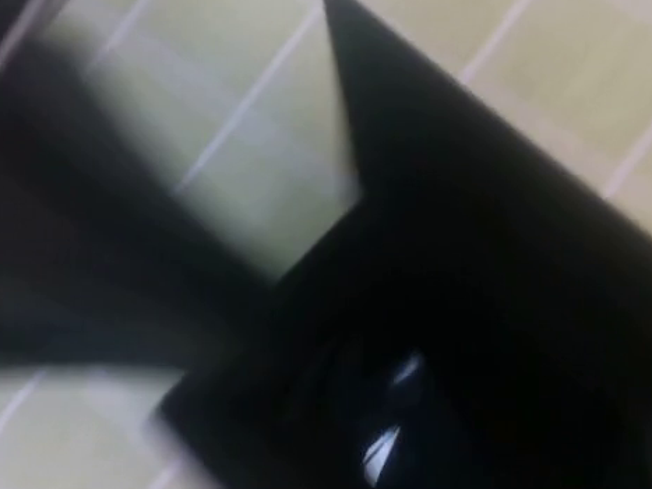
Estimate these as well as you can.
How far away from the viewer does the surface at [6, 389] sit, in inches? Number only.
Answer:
9.6
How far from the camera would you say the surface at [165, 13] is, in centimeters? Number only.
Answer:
26.5
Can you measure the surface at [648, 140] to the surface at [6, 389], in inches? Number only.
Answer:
7.3
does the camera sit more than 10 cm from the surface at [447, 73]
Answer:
Yep.
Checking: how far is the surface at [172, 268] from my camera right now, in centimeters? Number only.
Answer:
16.2
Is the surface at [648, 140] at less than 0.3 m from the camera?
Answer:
Yep.
